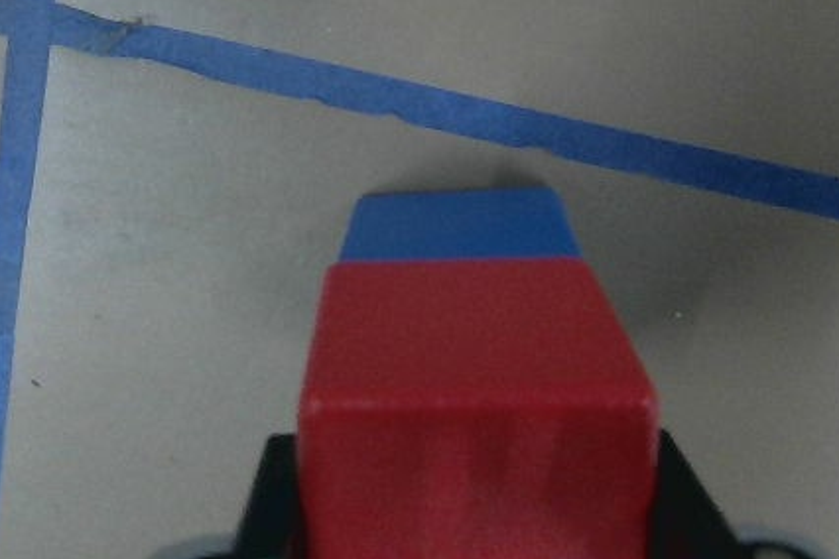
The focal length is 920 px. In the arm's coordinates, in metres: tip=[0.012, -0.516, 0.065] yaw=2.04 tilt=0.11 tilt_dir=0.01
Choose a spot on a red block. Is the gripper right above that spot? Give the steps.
Red block: at (475, 418)
Spot straight below the gripper: (465, 481)
Error right in the image ≈ 0.001 m
Error up in the image ≈ 0.027 m
Image right, in the arm's axes = (cos(yaw), sin(yaw)) = (cos(2.04), sin(2.04)) = (-0.452, 0.892)
Image up, in the arm's axes = (-sin(yaw), cos(yaw)) = (-0.892, -0.452)
Move = error right · image right + error up · image up = 0.001 · (-0.452, 0.892) + 0.027 · (-0.892, -0.452) = (-0.025, -0.011) m
Target = tip + move = (0.012, -0.516) + (-0.025, -0.011) = (-0.013, -0.527) m
Length of the move = √((-0.025)² + (-0.011)²) = 0.027 m
Lined up (within 0.02 m)? 0.027 ≥ 0.02, so no
